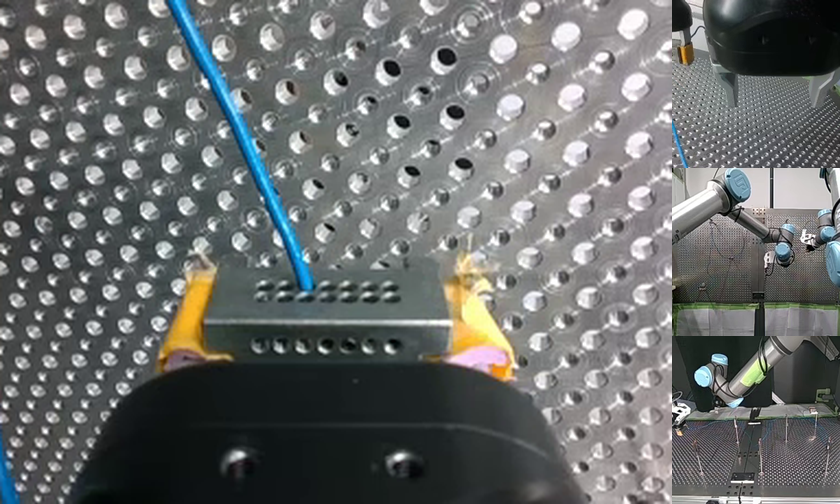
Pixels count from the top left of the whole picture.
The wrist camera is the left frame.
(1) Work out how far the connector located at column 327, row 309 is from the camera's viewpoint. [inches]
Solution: 4.6 in
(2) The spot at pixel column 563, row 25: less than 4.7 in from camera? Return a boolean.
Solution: False
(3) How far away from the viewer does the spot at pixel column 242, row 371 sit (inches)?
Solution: 3.4 in
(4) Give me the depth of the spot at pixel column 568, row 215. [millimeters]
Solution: 243 mm
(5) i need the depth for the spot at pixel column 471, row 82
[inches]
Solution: 9.0 in
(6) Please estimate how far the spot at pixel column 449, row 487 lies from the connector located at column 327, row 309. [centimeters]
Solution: 5.2 cm
